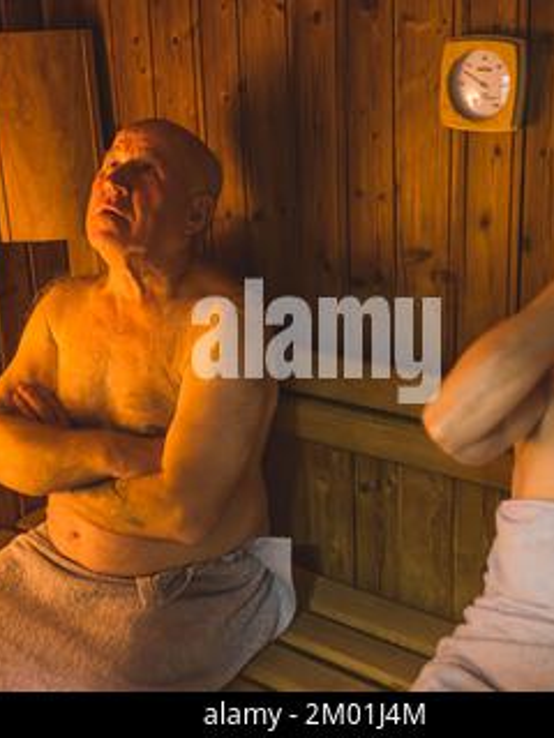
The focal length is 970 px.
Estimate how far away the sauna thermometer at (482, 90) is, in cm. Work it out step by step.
Opposite edges: (482, 35), (482, 133)
Real size ≈ 18.8 cm
Apparent size = 133 − 35 = 98 px
Depth = focal length × real size ÷ apparent size = 970 × 18.8 ÷ 98 = 186.1 cm
